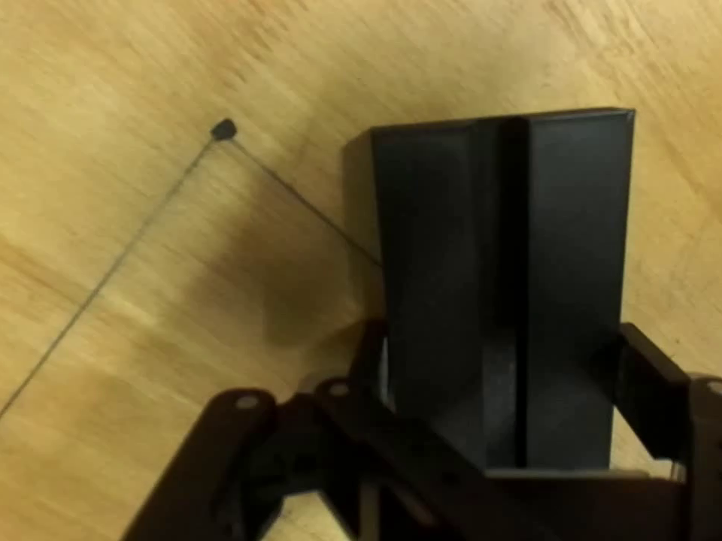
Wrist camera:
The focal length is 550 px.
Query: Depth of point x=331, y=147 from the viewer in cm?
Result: 14.2cm.
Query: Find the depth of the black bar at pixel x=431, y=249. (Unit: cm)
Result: It's 13.3cm away.
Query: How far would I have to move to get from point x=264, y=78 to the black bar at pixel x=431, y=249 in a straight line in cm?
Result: Best guess: 5.8cm.
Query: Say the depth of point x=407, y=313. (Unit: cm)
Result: The camera is 14.0cm from point x=407, y=313.
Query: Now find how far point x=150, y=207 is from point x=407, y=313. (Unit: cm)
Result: I get 7.1cm.
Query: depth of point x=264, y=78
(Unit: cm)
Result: Depth: 13.6cm.
